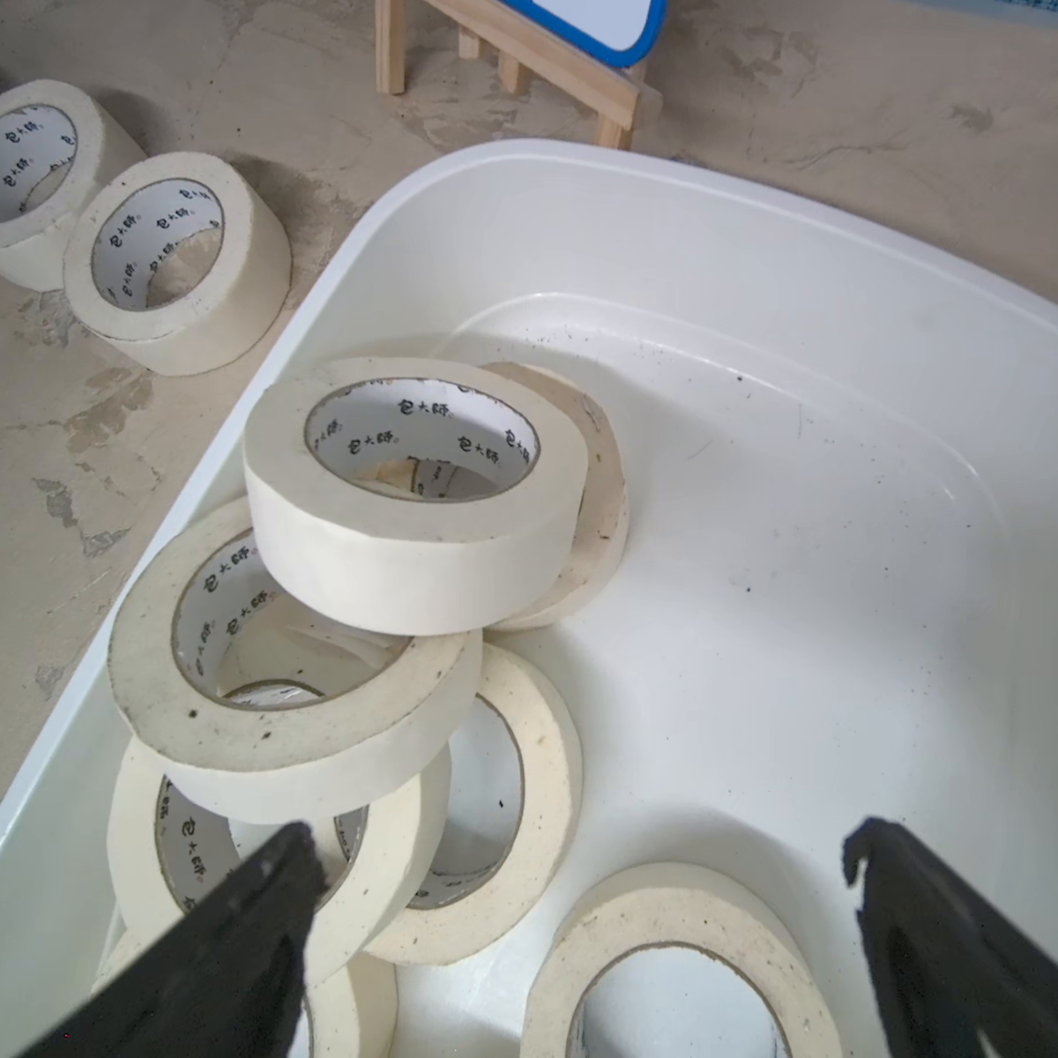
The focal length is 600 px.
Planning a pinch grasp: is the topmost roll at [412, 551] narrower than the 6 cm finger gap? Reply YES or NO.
NO

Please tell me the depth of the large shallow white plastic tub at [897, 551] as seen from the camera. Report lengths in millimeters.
about 283 mm

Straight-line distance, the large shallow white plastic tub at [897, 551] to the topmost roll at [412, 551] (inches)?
about 8.9 in

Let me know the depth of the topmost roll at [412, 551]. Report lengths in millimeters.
about 175 mm

